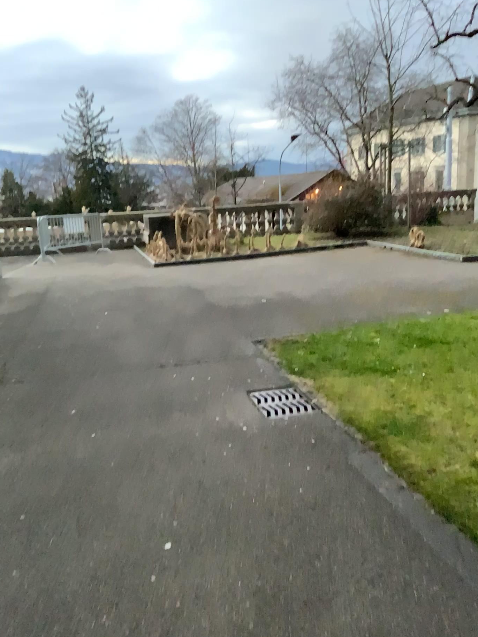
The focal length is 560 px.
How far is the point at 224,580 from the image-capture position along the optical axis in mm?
2194

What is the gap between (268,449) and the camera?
3.29m

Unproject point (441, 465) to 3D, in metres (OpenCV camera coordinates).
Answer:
(1.07, 0.77, 2.94)

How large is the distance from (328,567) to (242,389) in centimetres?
214

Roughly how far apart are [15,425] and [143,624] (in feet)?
7.04

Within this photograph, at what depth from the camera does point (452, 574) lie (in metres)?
2.17

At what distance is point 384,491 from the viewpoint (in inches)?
109

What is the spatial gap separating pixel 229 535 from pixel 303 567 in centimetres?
38

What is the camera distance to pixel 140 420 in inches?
149

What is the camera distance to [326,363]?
15.6ft

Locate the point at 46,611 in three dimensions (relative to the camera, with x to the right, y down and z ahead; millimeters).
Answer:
(-718, 1095, 2076)

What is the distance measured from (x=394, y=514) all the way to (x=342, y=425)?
1020 millimetres

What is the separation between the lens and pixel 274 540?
7.96 ft

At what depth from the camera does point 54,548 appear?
243 centimetres

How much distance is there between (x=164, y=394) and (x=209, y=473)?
1.30 m

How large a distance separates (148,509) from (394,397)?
77.4 inches

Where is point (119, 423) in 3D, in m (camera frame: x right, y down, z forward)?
(-0.80, 0.71, 3.75)

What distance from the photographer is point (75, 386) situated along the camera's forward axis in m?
4.45
